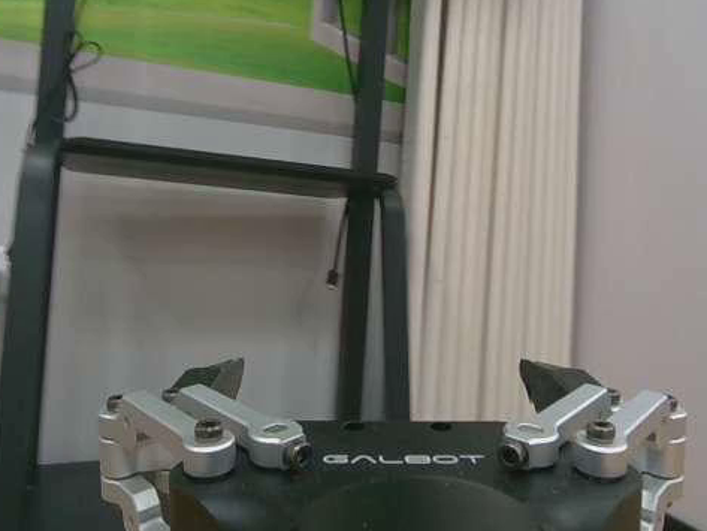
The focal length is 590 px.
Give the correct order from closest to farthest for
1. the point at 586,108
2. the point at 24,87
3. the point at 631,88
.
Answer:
the point at 24,87 → the point at 631,88 → the point at 586,108

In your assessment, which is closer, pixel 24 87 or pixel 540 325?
pixel 24 87

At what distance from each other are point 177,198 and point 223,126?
0.517ft

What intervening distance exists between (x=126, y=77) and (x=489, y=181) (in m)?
0.691

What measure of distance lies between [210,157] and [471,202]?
0.533 meters

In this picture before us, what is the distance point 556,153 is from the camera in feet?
3.832

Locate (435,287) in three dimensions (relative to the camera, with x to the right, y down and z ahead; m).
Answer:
(0.152, 0.041, 1.086)

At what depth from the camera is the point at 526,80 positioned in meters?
1.138

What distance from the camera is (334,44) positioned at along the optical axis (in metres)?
1.140

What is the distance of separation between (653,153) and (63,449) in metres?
1.171

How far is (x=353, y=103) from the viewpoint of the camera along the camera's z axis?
1.162 m

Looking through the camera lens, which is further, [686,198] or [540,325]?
[540,325]

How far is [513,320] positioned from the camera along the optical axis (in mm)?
1151

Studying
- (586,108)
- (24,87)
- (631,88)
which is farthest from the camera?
(586,108)

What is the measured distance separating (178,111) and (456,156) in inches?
20.29

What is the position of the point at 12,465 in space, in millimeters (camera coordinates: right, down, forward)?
(-399, 235, 695)

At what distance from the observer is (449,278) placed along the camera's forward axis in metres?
1.093

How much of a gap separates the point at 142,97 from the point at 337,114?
14.35 inches

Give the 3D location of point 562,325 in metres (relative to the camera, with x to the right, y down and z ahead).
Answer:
(0.425, 0.121, 1.192)

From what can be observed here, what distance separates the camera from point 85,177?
3.274 feet

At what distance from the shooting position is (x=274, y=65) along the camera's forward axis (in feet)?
3.605

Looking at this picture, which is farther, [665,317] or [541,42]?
[541,42]

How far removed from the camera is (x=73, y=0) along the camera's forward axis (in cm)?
84.4
